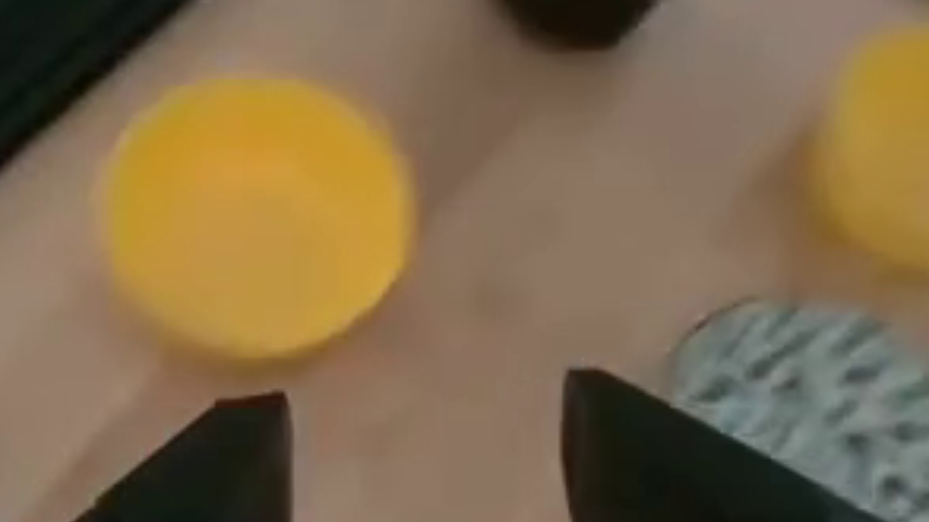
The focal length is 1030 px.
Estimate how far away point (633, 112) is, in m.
0.483
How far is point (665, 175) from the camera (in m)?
0.468
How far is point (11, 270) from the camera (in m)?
0.418
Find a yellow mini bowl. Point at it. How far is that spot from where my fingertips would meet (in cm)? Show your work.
Where the fingertips would meet: pixel (419, 408), depth ≈ 11.0 cm
Yellow mini bowl: pixel (257, 197), depth ≈ 44.1 cm
Forward = object depth − fingertip depth = 44.1 − 11.0 = 33.1 cm
Right of the fingertips ≈ -3.9 cm
Down from the fingertips ≈ -3.3 cm
Total distance = √(forward² + right² + down²) = √(33.1² + (-3.9)² + (-3.3)²) = 33.5 cm
